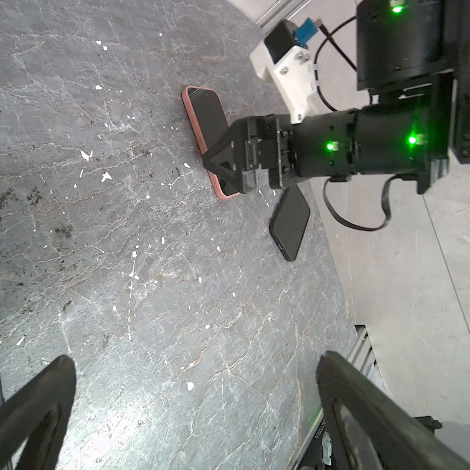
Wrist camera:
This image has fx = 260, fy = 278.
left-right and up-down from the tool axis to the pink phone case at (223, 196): Right: 3.5 cm, then down: 4.1 cm
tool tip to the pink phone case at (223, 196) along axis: 27.1 cm
